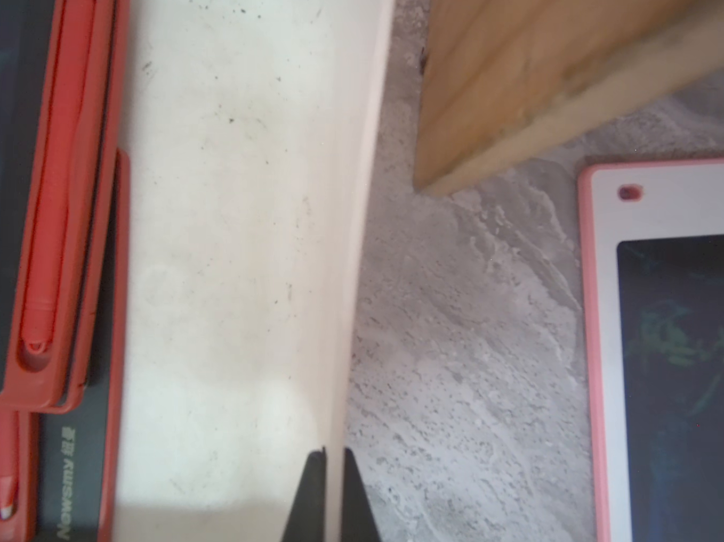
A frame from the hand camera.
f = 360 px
- how far the pink-framed tablet seen at column 710, row 238 from gripper fingers
Round it.
- 18 centimetres
- Is the gripper going to be short of the stylus seen at column 78, row 14 even after moving 3.7 centimetres in the direction it points?
- Yes
- Sideways distance, fingertips to the stylus seen at column 78, row 14? Round it.
- Left 8 centimetres
